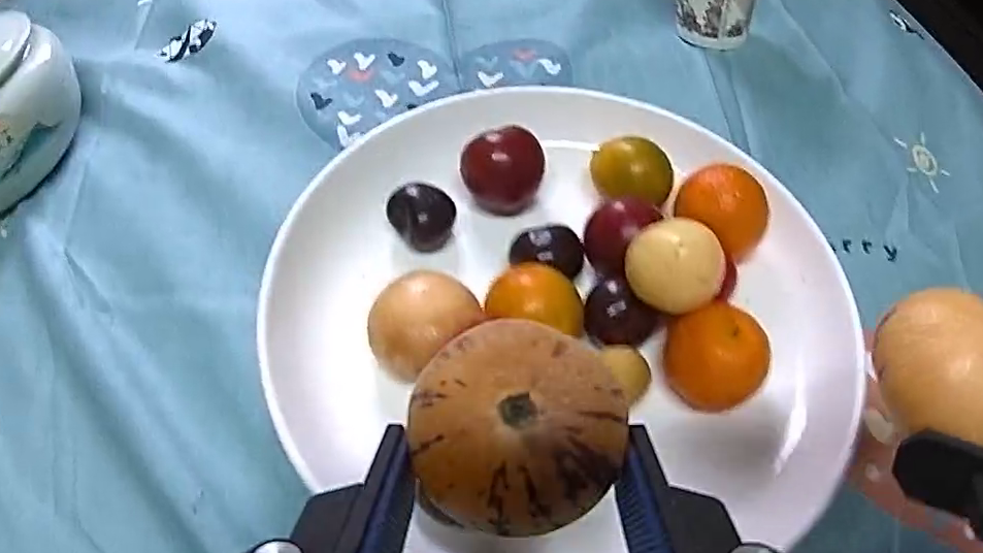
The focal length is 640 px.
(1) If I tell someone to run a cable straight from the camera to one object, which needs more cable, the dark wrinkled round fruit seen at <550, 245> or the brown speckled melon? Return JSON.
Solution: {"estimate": "the dark wrinkled round fruit"}
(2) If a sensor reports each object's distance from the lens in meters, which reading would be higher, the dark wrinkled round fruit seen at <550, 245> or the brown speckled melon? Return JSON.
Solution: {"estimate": "the dark wrinkled round fruit"}
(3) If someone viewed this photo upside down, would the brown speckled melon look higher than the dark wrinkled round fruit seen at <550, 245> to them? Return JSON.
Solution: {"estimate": "yes"}
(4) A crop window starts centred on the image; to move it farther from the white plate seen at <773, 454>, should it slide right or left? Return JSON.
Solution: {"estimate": "left"}
